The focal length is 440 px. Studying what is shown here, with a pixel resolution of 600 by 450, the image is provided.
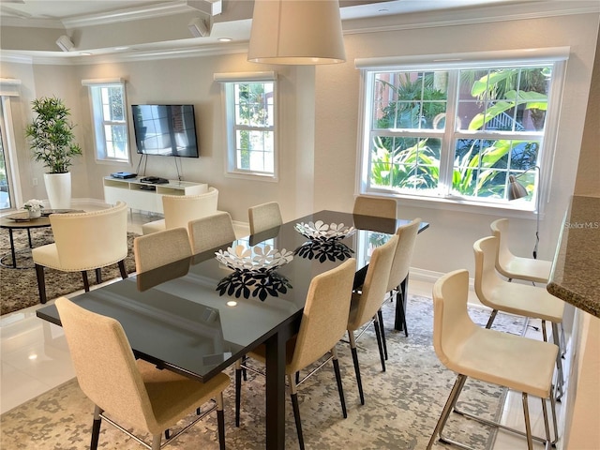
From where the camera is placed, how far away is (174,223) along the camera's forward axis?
4180 millimetres

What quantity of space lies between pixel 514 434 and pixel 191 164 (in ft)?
17.6

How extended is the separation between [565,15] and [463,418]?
2.99 metres

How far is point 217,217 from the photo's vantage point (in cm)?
296

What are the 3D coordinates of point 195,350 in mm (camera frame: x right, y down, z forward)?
(-368, 440, 1531)

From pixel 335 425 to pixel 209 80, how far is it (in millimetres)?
4930

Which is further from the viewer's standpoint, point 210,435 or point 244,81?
point 244,81

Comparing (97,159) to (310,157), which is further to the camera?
(97,159)

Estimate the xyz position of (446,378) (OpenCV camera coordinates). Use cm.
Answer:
(90, 94, 268)

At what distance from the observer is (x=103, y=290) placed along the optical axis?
6.73ft

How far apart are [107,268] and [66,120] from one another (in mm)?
4078

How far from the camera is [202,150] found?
20.4 feet

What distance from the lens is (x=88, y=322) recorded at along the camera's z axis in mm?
1438

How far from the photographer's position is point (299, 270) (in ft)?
7.62

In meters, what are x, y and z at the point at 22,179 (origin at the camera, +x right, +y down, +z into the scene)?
(-4.51, -0.74, 7.09)

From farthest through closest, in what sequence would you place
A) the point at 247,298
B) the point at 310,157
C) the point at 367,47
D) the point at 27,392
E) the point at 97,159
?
the point at 97,159, the point at 310,157, the point at 367,47, the point at 27,392, the point at 247,298

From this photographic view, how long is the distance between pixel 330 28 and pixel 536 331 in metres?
2.62

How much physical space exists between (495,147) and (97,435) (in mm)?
3602

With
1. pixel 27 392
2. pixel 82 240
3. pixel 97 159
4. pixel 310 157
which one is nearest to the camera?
pixel 27 392

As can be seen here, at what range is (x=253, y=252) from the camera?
2.57 metres

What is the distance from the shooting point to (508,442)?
2123mm

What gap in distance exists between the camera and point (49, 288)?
3908 mm

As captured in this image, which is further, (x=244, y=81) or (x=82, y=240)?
(x=244, y=81)
